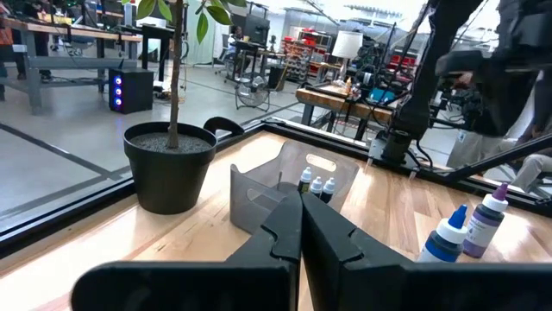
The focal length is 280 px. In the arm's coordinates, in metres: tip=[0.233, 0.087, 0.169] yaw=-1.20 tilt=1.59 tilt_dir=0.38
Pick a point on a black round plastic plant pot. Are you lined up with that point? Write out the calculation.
Black round plastic plant pot: pixel (167, 173)
Where the gripper would land if it went straight down: below the picture
Offset right in the picture ~ -0.131 m
Offset up in the picture ~ 0.220 m
Picture right, in the arm's axes = (cos(yaw), sin(yaw)) = (cos(-1.20), sin(-1.20)) = (0.362, -0.932)
Picture up, in the arm's axes = (-sin(yaw), cos(yaw)) = (0.932, 0.362)
Move = offset right * picture right + offset up * picture up = -0.131 * (0.362, -0.932) + 0.220 * (0.932, 0.362) = (0.158, 0.202) m
New position = tip + move = (0.233, 0.087) + (0.158, 0.202) = (0.391, 0.289) m
Distance to move = sqrt(0.158**2 + 0.202**2) = 0.256 m
Lined up (within 0.02 m)? 0.256 >= 0.02, so no
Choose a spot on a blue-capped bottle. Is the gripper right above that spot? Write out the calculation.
Blue-capped bottle: pixel (442, 250)
Where the gripper would land if it went straight down: below the picture
Offset right in the picture ~ 0.192 m
Offset up in the picture ~ 0.160 m
Picture right, in the arm's axes = (cos(yaw), sin(yaw)) = (cos(-1.20), sin(-1.20)) = (0.362, -0.932)
Picture up, in the arm's axes = (-sin(yaw), cos(yaw)) = (0.932, 0.362)
Move = offset right * picture right + offset up * picture up = 0.192 * (0.362, -0.932) + 0.160 * (0.932, 0.362) = (0.219, -0.121) m
New position = tip + move = (0.233, 0.087) + (0.219, -0.121) = (0.452, -0.034) m
Distance to move = sqrt(0.219**2 + (-0.121)**2) = 0.250 m
Lined up (within 0.02 m)? 0.250 >= 0.02, so no
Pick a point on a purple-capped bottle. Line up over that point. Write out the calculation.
Purple-capped bottle: pixel (486, 220)
Where the gripper would land if it went straight down: below the picture
Offset right in the picture ~ 0.319 m
Offset up in the picture ~ 0.261 m
Picture right, in the arm's axes = (cos(yaw), sin(yaw)) = (cos(-1.20), sin(-1.20)) = (0.362, -0.932)
Picture up, in the arm's axes = (-sin(yaw), cos(yaw)) = (0.932, 0.362)
Move = offset right * picture right + offset up * picture up = 0.319 * (0.362, -0.932) + 0.261 * (0.932, 0.362) = (0.359, -0.203) m
New position = tip + move = (0.233, 0.087) + (0.359, -0.203) = (0.592, -0.116) m
Distance to move = sqrt(0.359**2 + (-0.203)**2) = 0.412 m
Lined up to begin with (within 0.02 m)? 0.412 >= 0.02, so no
